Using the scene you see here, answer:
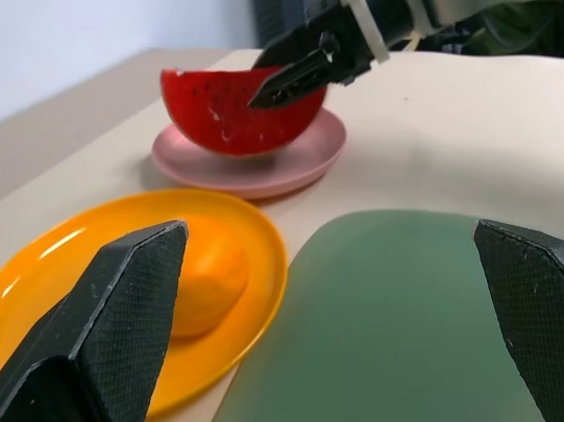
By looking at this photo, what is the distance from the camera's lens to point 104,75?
0.74 meters

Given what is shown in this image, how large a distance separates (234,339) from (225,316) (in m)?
0.02

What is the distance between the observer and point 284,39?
0.33 meters

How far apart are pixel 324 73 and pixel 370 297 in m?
0.17

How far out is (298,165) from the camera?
38.9 centimetres

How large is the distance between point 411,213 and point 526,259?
25.5 centimetres

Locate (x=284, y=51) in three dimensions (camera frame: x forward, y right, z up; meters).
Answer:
(0.330, 0.002, 0.130)

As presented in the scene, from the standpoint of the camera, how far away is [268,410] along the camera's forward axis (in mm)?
209

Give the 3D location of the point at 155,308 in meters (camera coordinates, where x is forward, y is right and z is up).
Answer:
(0.082, -0.025, -0.019)

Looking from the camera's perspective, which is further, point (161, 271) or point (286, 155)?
point (286, 155)

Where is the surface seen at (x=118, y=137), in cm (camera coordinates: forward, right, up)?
(50.7, -20.1, 9.1)

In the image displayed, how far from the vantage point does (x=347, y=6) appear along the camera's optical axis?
28.1cm

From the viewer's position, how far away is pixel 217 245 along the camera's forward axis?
241 millimetres

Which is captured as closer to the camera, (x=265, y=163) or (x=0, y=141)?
(x=265, y=163)

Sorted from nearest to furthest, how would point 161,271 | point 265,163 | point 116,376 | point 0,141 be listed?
1. point 116,376
2. point 161,271
3. point 265,163
4. point 0,141

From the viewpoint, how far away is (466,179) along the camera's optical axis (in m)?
0.36

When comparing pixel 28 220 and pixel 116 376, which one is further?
pixel 28 220

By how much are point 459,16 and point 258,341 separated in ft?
0.85

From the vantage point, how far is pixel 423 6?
28.7 centimetres

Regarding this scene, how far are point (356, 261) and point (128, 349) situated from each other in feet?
0.76

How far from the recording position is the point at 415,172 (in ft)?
1.23

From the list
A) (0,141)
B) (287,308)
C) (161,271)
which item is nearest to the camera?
(161,271)

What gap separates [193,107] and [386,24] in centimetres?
17.8
